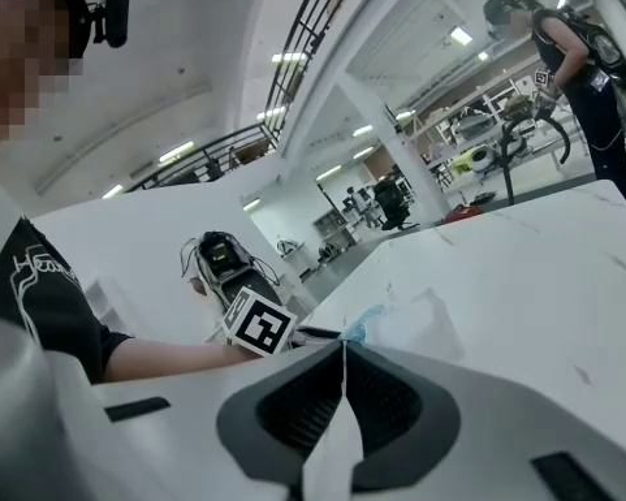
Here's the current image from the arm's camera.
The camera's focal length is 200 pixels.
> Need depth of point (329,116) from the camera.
3304 mm.
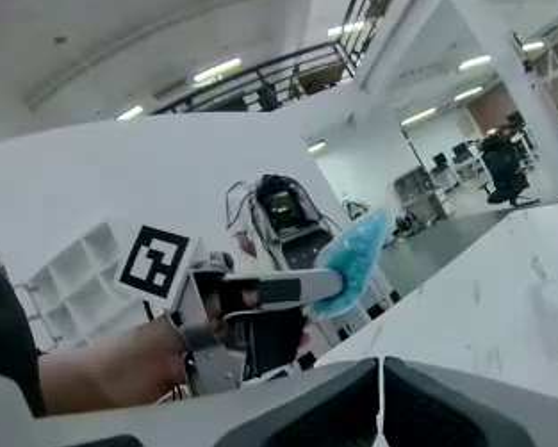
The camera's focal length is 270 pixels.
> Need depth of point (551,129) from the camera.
1393 mm.
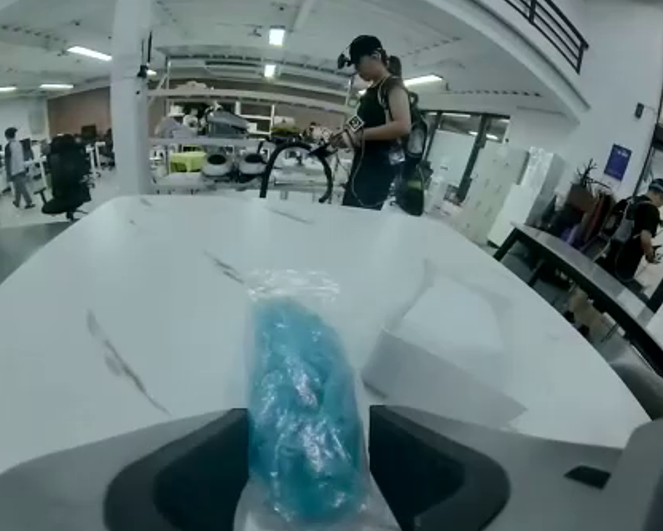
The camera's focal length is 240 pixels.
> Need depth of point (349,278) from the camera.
246 mm.
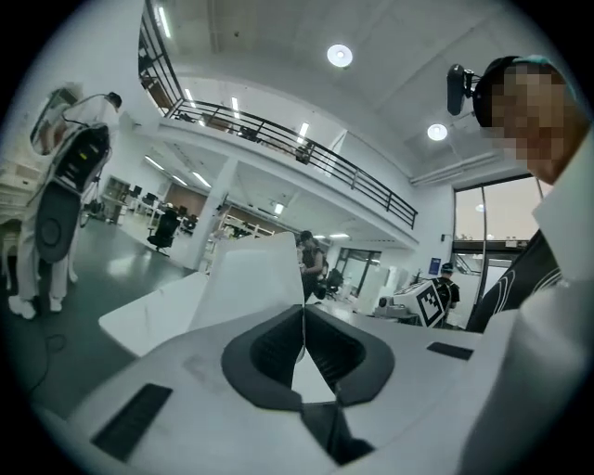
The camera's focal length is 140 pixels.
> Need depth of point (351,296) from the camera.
5223 mm.
